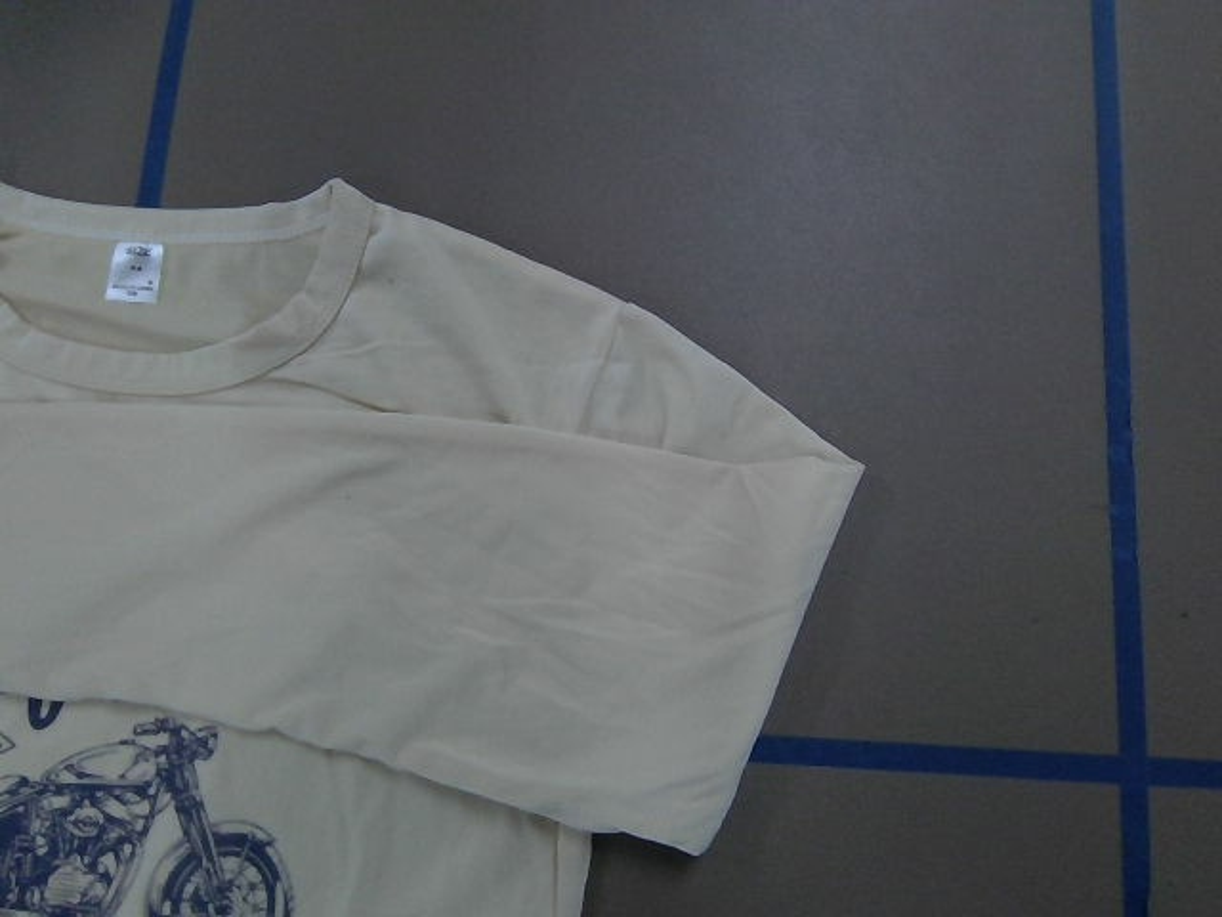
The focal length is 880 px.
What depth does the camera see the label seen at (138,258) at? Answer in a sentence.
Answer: The depth of the label seen at (138,258) is 14 inches.
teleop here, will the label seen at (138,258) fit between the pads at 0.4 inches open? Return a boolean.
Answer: false
